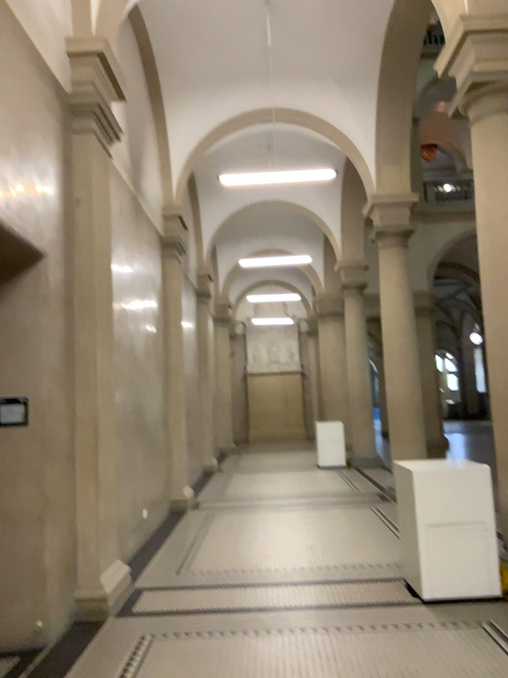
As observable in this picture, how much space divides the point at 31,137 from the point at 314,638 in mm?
3889

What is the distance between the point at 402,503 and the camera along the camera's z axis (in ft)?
14.8

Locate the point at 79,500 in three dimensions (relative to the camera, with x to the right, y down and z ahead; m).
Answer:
(-1.39, 1.29, 4.47)

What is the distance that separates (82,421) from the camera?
454 centimetres

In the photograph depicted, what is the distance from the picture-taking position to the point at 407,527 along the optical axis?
4.46 metres

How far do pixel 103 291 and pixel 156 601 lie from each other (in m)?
2.54

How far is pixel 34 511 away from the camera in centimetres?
392

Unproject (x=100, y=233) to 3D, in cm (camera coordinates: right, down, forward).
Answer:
(-135, -91, 495)

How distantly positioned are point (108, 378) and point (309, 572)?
2.37 metres

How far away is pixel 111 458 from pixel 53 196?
2205 millimetres

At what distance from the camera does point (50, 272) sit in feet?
13.7

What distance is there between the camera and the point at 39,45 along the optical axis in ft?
13.5

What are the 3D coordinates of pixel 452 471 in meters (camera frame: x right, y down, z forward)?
(1.54, 1.05, 4.43)

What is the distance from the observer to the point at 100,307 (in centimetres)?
482

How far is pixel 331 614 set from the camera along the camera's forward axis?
4.05 m

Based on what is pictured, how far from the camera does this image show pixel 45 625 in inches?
153

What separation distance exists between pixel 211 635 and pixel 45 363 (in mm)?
2208

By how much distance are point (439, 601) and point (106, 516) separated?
107 inches
